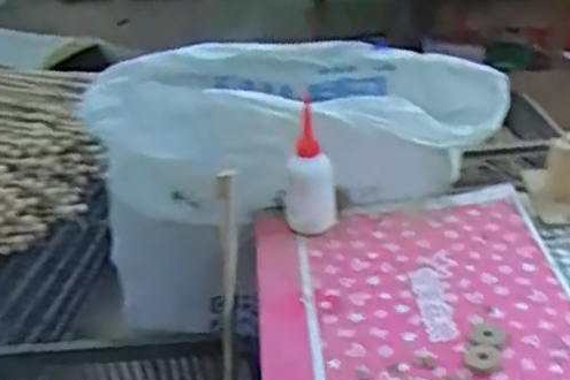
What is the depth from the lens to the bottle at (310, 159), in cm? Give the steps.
Edge pixels: (305, 95), (313, 235)
Physical size parallel to the image plane ≈ 17.3 cm
Apparent size = √((313 - 305)² + (235 - 95)²) = 140 px
Focal length ≈ 730 px
Depth = focal length · physical size / apparent size = 730 · 17.3 / 140 = 90.2 cm
